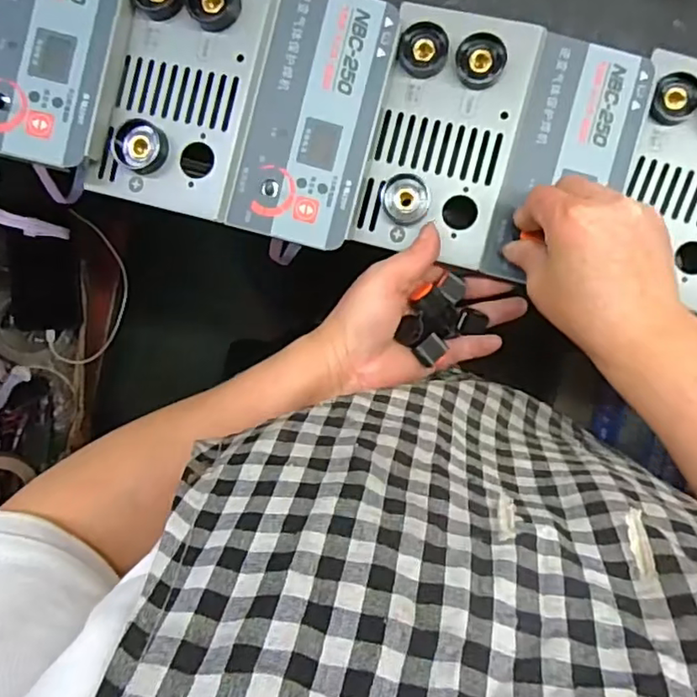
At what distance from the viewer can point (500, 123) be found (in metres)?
0.371

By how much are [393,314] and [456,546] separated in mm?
180

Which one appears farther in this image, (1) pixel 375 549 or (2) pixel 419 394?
(2) pixel 419 394

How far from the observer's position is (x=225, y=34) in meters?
0.352

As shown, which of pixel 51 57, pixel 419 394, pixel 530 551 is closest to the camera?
pixel 530 551

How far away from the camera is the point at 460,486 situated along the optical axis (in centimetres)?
23.5

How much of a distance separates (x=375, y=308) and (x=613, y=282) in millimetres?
127

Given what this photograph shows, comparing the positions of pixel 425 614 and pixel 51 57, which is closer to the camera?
pixel 425 614

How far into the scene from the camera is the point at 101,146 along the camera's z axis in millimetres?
357

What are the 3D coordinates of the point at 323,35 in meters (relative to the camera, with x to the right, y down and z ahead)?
(-0.015, -0.191, 0.356)

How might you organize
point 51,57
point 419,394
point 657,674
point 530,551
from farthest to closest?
point 51,57
point 419,394
point 530,551
point 657,674

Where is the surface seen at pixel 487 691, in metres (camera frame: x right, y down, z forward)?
(0.037, 0.091, 0.169)

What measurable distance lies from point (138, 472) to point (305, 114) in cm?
22.5

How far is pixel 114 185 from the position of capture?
0.367 meters

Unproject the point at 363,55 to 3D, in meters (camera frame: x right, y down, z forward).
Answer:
(0.009, -0.180, 0.358)

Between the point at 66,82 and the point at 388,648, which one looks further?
the point at 66,82

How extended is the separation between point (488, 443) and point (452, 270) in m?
0.138

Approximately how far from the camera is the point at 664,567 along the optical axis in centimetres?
20.2

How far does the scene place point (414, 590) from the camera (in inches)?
7.35

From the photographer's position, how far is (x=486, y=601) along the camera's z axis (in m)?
0.187

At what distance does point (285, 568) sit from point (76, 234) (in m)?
0.636

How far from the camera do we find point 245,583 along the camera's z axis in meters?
0.185

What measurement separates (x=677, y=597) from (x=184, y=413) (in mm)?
234
